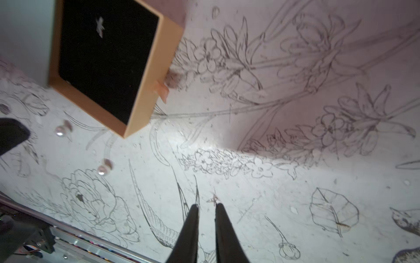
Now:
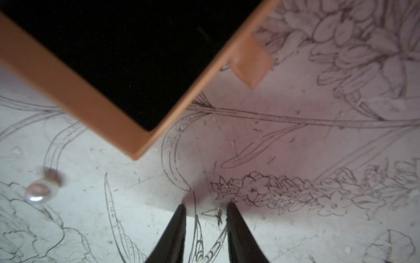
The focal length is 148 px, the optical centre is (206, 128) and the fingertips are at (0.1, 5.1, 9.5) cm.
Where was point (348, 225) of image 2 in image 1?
[280, 185]
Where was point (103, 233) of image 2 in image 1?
[133, 199]
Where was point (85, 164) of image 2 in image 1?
[120, 155]
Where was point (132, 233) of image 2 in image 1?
[148, 199]
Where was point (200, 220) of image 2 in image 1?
[181, 186]
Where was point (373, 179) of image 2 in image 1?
[277, 145]
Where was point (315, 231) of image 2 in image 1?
[258, 192]
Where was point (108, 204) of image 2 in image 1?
[133, 178]
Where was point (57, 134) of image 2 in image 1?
[107, 140]
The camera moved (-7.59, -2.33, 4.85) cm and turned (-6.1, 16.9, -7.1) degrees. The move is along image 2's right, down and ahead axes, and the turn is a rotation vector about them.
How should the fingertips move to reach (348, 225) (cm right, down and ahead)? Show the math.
Same point in image 1: (280, 185)
Lens distortion: small
Without the rotation = (280, 185) rotated by (6.1, -16.9, 7.1) degrees = (224, 169)
Disparity in x = 224 - 348 = -124 px
Pixels from centre = 224 - 206 = 18 px
Depth = (focal length * move right - pixels from centre * move ahead) / disparity = (148 * (-7.59) - 18 * 4.85) / (-124) = (-1123.32 - 87.3) / (-124) = -1210.62 / (-124) = 9.8 cm
Right of the camera ≈ 9.4 cm
Down from the camera ≈ 6.0 cm
From the fingertips = (right, down, depth) - fingertips = (9.4, 6.0, 9.8) - (0.1, 5.1, 9.5) = (9.3, 0.9, 0.3) cm
Between the fingers? no
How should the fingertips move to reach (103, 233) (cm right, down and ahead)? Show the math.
Same point in image 1: (133, 199)
Lens distortion: small
Without the rotation = (133, 199) rotated by (6.1, -16.9, 7.1) degrees = (63, 180)
Disparity in y = 180 - 233 = -53 px
Pixels from centre = 180 - 128 = 52 px
Depth = (focal length * move down - pixels from centre * move ahead) / disparity = (148 * (-2.33) - 52 * 4.85) / (-53) = (-344.84 - 252.2) / (-53) = -597.04 / (-53) = 11.3 cm
Right of the camera ≈ -7.9 cm
Down from the camera ≈ 7.5 cm
From the fingertips = (right, down, depth) - fingertips = (-7.9, 7.5, 11.3) - (0.1, 5.1, 9.5) = (-8.0, 2.4, 1.8) cm
Between the fingers? no
